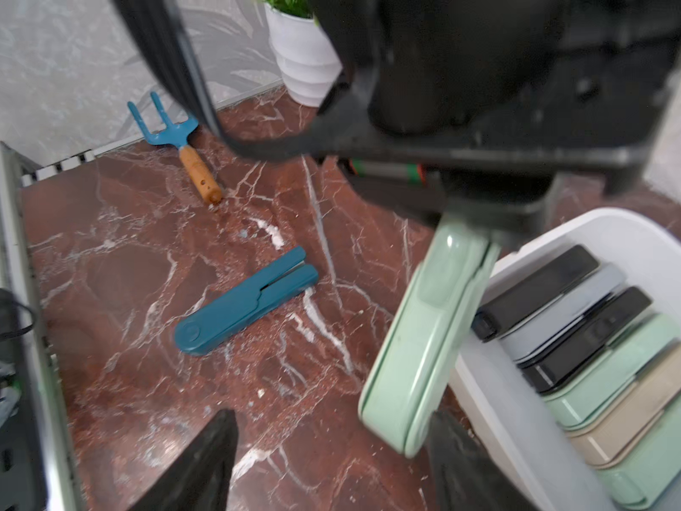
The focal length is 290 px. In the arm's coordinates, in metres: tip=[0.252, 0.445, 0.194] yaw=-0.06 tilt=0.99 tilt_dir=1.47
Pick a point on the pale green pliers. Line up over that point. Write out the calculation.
Pale green pliers: at (421, 335)
Going straight down, the gripper lands at: (318, 432)
Gap right in the picture ≈ 0.040 m
Gap up in the picture ≈ 0.030 m
Picture right, in the arm's axes = (cos(yaw), sin(yaw)) = (cos(-0.06), sin(-0.06)) = (0.998, -0.060)
Picture up, in the arm's axes = (-sin(yaw), cos(yaw)) = (0.060, 0.998)
Move = gap right × picture right + gap up × picture up = 0.040 × (0.998, -0.060) + 0.030 × (0.060, 0.998) = (0.042, 0.028) m
Goal = tip + move = (0.252, 0.445) + (0.042, 0.028) = (0.294, 0.473) m
Length of the move = √(0.042² + 0.028²) = 0.050 m
Lined up before the move (within 0.02 m)? 0.050 ≥ 0.02, so no
